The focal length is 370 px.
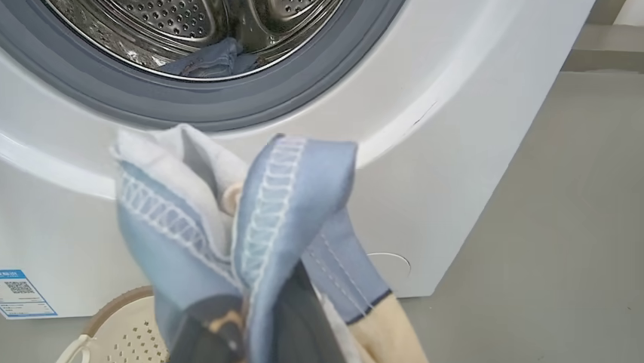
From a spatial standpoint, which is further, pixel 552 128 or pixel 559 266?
pixel 552 128

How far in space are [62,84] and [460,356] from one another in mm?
515

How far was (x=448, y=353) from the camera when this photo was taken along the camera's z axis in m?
0.477

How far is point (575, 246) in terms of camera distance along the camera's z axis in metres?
0.641

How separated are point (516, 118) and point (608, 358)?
1.228ft

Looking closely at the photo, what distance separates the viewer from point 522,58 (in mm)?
289

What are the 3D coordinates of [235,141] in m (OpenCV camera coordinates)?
(-0.074, -0.034, 0.308)

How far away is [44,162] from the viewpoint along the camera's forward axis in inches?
10.73

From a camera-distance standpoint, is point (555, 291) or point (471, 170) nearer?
point (471, 170)

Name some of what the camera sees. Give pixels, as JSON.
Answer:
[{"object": "clothes", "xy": [236, 205]}, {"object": "grey rubber ring", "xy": [100, 91]}]

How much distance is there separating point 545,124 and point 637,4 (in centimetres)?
78.9

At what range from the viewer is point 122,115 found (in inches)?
10.59

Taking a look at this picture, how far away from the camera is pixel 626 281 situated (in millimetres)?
596

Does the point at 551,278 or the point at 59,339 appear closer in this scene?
the point at 59,339

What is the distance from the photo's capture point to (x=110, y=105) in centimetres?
26.3

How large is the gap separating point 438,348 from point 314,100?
0.359 m

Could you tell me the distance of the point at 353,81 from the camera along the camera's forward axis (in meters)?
0.294

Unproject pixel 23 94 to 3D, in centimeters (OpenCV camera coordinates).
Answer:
(-22.3, -6.5, 23.8)
